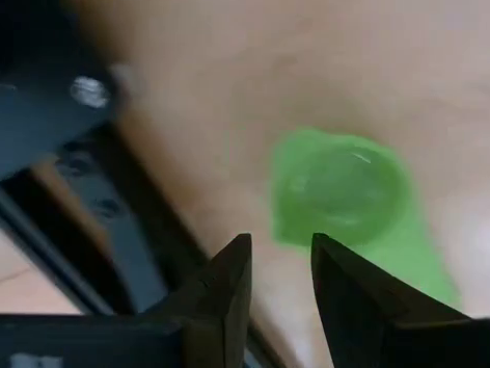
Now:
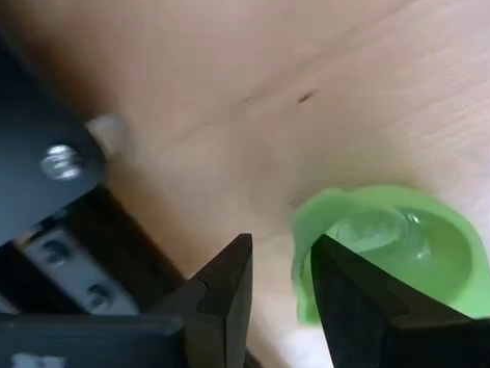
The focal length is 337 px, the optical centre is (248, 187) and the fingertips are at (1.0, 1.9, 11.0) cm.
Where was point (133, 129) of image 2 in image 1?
[144, 77]
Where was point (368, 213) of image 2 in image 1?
[333, 153]
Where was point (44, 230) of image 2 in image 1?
[68, 152]
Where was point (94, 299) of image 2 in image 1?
[104, 212]
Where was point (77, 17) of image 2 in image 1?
out of view
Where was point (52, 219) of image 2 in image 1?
[75, 144]
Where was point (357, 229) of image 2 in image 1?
[323, 165]
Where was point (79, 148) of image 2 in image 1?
[101, 81]
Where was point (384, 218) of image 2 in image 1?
[343, 159]
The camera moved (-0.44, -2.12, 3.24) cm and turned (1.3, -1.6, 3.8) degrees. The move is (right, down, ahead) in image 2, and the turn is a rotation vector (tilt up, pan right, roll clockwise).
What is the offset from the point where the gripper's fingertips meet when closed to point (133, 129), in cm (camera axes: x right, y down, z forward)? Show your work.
Match in image 1: (144, 77)
Lens distortion: small
Corrected for the turn = (144, 77) rotated by (-1.3, 1.6, -3.8) degrees = (148, 93)
Disparity in y = 93 - 129 = -36 px
Pixels from centre = 93 - 187 = -94 px
Depth = (focal length * move down - pixels from centre * move ahead) / disparity = (337 * (-2.12) - (-94) * 3.24) / (-36) = (-714.44 - (-304.56)) / (-36) = -409.88 / (-36) = 11.4 cm
Right of the camera = (x - centre x) * depth / focal length = (133 - 248) * 11.4 / 337 = -3.9 cm
Down from the camera = (y - centre y) * depth / focal length = (129 - 187) * 11.4 / 337 = -2.0 cm
From the fingertips = (right, down, depth) - fingertips = (-3.9, -2.0, 11.4) - (1.0, 1.9, 11.0) = (-4.9, -3.9, 0.4) cm
Between the fingers? no
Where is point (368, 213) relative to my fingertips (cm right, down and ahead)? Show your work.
Match in image 1: (333, 153)
Lens distortion: small
Corrected for the turn = (333, 153) rotated by (-1.3, 1.6, -3.8) degrees = (341, 155)
Disparity in y = 155 - 213 = -58 px
Pixels from centre = 155 - 187 = -32 px
Depth = (focal length * move down - pixels from centre * move ahead) / disparity = (337 * (-2.12) - (-32) * 3.24) / (-58) = (-714.44 - (-103.68)) / (-58) = -610.76 / (-58) = 10.5 cm
Right of the camera = (x - centre x) * depth / focal length = (368 - 248) * 10.5 / 337 = 3.7 cm
Down from the camera = (y - centre y) * depth / focal length = (213 - 187) * 10.5 / 337 = 0.8 cm
From the fingertips = (right, down, depth) - fingertips = (3.7, 0.8, 10.5) - (1.0, 1.9, 11.0) = (2.7, -1.1, -0.5) cm
Between the fingers? maybe
